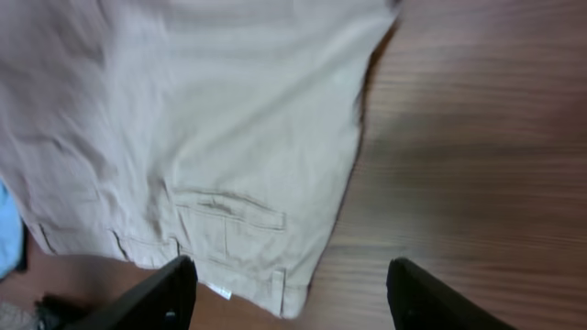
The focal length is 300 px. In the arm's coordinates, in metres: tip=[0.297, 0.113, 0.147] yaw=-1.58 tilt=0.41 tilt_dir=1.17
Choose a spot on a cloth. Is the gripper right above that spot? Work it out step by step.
Cloth: pixel (180, 132)
Where the gripper would land: (365, 158)
Gap right in the picture ≈ -0.189 m
Gap up in the picture ≈ 0.006 m
Picture right, in the arm's axes = (cos(yaw), sin(yaw)) = (cos(-1.58), sin(-1.58)) = (-0.009, -1.000)
Picture up, in the arm's axes = (-sin(yaw), cos(yaw)) = (1.000, -0.009)
Move = gap right × picture right + gap up × picture up = -0.189 × (-0.009, -1.000) + 0.006 × (1.000, -0.009) = (0.008, 0.189) m
Target = tip + move = (0.297, 0.113) + (0.008, 0.189) = (0.305, 0.302) m
Distance to move = √(0.008² + 0.189²) = 0.189 m
Lined up (within 0.02 m)? 0.189 ≥ 0.02, so no
